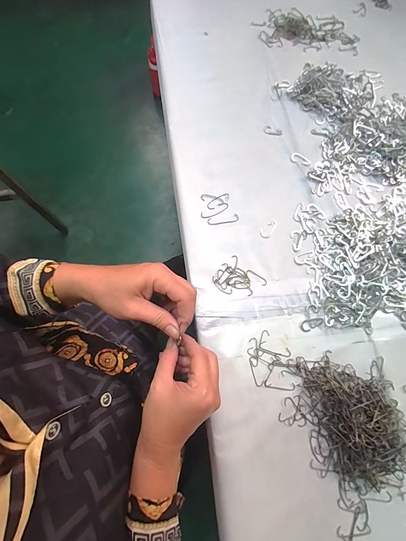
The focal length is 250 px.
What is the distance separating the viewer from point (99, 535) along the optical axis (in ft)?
0.613

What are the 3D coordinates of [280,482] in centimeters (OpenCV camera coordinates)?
(9.9, 27.0, 32.6)

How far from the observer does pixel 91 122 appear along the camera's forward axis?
154.6cm

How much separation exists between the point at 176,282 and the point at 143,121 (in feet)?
5.137

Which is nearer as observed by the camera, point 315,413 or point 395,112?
point 315,413

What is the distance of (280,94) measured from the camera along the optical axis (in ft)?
1.737

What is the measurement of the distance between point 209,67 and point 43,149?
1.386 meters

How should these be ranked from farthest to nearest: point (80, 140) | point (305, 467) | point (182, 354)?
point (80, 140), point (305, 467), point (182, 354)

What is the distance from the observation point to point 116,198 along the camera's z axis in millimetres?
1410

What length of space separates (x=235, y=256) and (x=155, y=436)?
0.888 ft

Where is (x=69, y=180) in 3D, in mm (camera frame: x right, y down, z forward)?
(-763, -519, 1461)

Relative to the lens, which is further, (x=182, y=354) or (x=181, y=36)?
(x=181, y=36)

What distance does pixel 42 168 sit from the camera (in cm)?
148.7

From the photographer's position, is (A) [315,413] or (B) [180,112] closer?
(A) [315,413]

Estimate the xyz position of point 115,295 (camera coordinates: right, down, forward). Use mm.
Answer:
(-87, 25, 253)

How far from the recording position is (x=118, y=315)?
10.10 inches

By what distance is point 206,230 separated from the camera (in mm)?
430

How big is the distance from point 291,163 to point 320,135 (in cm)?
9.1

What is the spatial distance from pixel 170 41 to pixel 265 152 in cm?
34.9

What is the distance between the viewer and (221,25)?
1.937 ft

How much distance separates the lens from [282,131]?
50.4cm

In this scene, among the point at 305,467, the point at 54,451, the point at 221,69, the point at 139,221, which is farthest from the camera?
the point at 139,221

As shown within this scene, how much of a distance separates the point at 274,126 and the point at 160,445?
553 mm
